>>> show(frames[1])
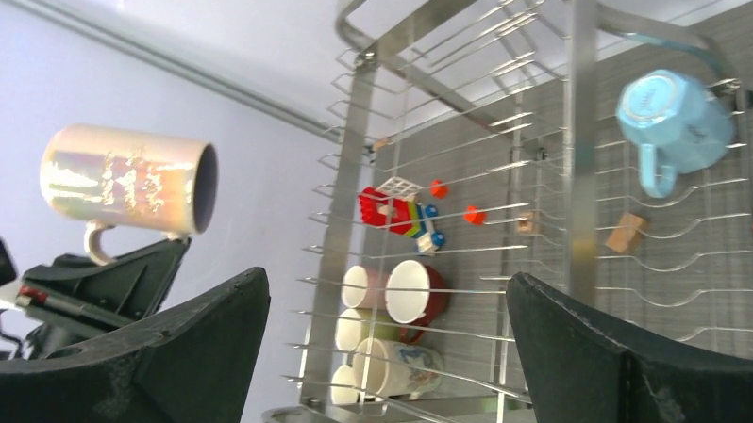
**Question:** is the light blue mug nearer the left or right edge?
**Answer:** right

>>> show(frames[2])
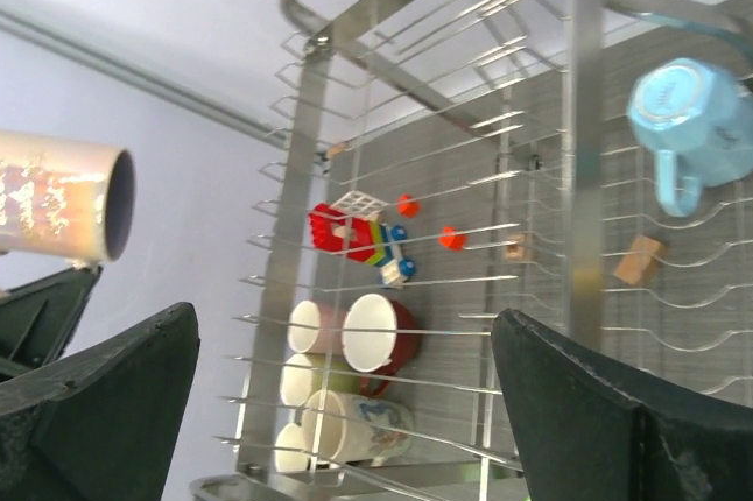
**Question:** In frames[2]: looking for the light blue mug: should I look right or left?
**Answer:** right

